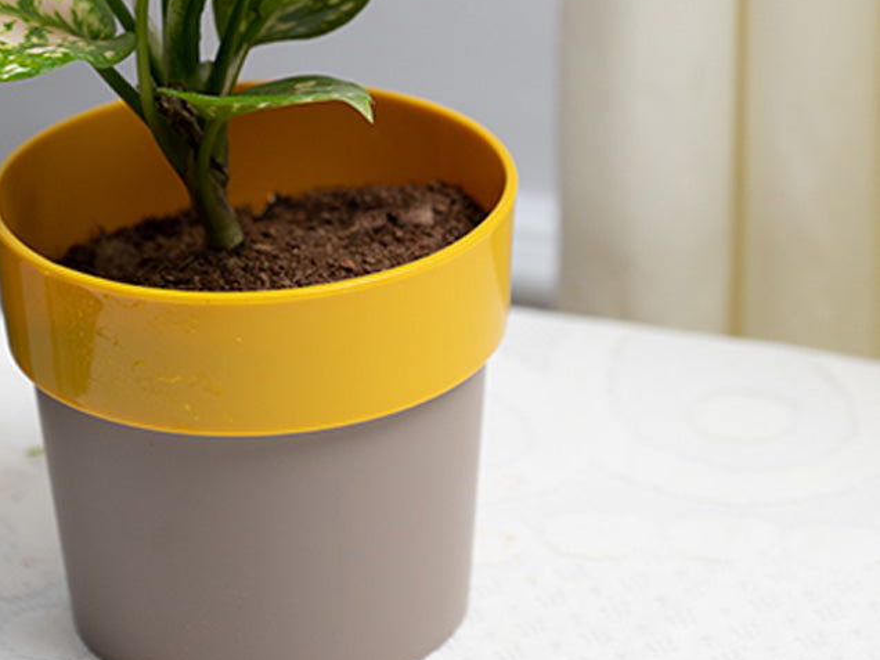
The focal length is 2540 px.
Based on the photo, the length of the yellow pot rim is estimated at 4.5 inches.
